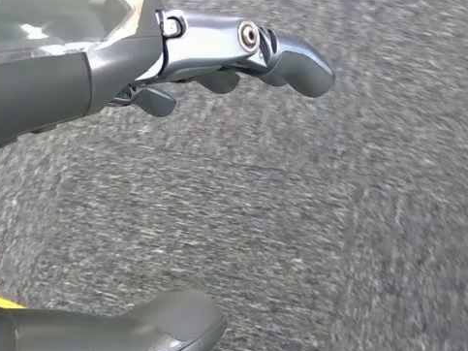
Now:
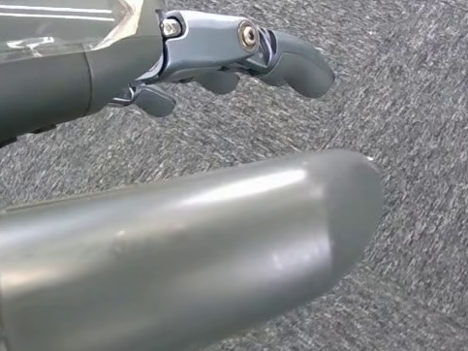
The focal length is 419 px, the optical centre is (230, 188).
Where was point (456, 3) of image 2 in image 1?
out of view
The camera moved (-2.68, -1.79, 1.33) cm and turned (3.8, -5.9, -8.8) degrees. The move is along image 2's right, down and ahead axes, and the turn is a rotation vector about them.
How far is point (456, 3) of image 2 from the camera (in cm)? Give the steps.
Match in image 1: out of view, so can't triangulate
Depth by eye ≈ 50.3 cm
